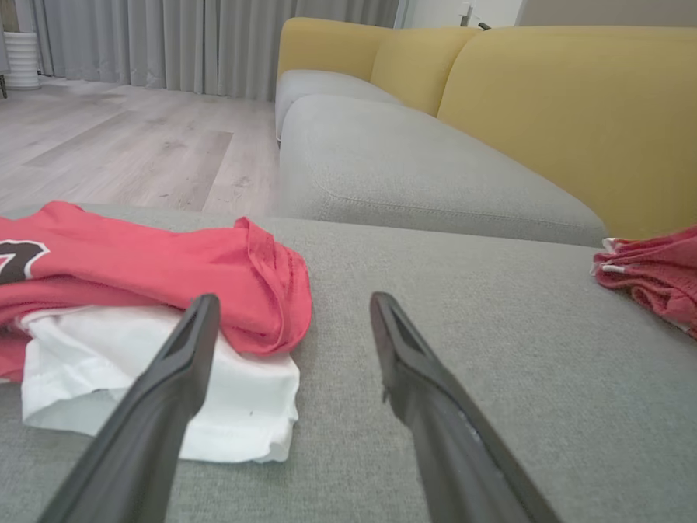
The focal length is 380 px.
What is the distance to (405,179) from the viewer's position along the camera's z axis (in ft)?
2.207

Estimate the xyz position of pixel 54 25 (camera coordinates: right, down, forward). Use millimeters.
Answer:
(-2402, -1968, 2789)

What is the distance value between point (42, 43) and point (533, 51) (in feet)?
12.220

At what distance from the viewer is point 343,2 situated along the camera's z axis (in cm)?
317.7

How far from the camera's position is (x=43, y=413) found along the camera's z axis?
139mm

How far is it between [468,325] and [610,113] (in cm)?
79.0

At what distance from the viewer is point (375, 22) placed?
3.297 meters

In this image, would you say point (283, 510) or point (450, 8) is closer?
point (283, 510)

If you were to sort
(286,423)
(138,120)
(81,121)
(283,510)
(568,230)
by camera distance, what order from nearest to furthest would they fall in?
1. (283,510)
2. (286,423)
3. (568,230)
4. (81,121)
5. (138,120)

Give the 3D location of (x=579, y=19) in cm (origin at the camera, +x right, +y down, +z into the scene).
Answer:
(77.0, -81.4, 137.6)

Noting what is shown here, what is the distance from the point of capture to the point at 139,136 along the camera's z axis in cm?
183.2

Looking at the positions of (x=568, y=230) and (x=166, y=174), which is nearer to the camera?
(x=568, y=230)

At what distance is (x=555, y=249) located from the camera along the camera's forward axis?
0.446 meters

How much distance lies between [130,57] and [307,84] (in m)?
2.235

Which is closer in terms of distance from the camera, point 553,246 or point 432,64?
point 553,246

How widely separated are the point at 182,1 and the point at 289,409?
3.747 meters

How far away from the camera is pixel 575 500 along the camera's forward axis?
17.8 cm

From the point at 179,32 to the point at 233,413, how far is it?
3.735 meters

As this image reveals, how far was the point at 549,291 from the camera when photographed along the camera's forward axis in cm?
33.7

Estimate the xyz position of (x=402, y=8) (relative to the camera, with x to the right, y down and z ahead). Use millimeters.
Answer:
(425, -2002, 3114)

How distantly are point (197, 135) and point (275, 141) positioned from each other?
0.438m

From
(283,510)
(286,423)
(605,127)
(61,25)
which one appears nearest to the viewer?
(283,510)

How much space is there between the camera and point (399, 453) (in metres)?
0.178
